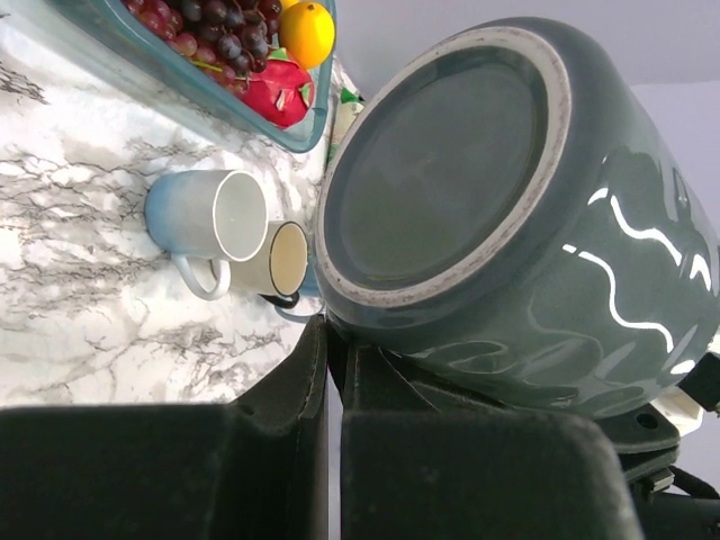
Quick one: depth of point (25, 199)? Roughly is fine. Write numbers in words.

Thirteen inches.

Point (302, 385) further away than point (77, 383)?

Nope.

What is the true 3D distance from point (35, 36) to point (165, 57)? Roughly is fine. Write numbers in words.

Four inches.

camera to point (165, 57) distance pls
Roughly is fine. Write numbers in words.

Thirteen inches.

